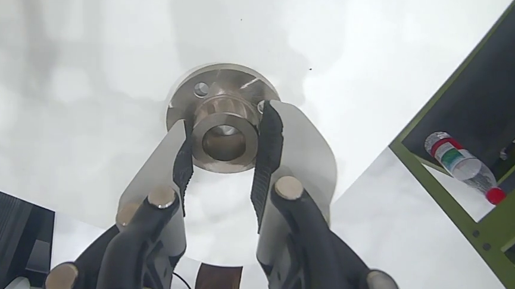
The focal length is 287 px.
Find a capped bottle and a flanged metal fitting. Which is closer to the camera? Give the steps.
Capped bottle: at (460, 165), depth ≈ 61.3 cm
Flanged metal fitting: at (216, 88), depth ≈ 12.5 cm
Comparison: 12.5 < 61.3
Closer to the camera: flanged metal fitting
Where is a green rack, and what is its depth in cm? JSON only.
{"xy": [453, 209], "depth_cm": 47.6}
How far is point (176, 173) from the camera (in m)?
0.10
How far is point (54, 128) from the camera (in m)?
0.15
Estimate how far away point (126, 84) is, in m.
0.13
